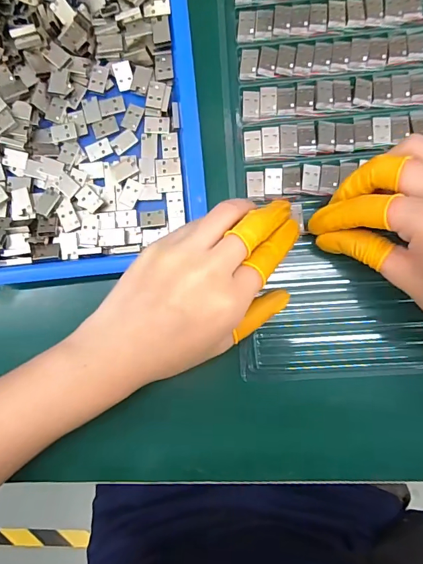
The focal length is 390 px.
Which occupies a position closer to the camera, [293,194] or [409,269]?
[409,269]

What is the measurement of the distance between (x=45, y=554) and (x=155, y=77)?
124.8 centimetres

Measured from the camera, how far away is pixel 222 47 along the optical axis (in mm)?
286

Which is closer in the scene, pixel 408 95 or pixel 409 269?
pixel 409 269

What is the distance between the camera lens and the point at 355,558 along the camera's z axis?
0.35 metres

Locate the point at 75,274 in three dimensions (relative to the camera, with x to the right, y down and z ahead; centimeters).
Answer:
(-9.3, -0.5, 26.7)

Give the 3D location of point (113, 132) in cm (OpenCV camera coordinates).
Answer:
(-6.9, -10.5, 27.9)

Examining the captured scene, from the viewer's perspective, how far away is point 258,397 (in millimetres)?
275

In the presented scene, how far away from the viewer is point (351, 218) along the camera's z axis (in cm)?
22.9

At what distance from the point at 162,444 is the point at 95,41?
281 millimetres

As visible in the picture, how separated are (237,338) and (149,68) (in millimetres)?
195

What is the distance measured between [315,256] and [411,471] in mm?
159

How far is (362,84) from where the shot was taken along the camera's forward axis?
274 mm

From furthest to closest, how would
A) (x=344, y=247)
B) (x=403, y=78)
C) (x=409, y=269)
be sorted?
(x=403, y=78), (x=344, y=247), (x=409, y=269)

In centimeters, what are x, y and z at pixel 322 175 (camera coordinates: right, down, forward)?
(7.5, -7.2, 27.4)

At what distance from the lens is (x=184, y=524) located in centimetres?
37.4

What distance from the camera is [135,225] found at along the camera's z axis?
0.28 meters

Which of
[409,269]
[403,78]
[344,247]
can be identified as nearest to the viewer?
[409,269]

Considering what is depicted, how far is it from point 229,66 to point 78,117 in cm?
11.2

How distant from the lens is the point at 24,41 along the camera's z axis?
0.878 feet

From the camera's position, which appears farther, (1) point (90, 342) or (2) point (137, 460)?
(2) point (137, 460)

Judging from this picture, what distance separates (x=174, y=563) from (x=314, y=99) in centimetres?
37.0

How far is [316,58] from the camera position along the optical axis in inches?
10.87
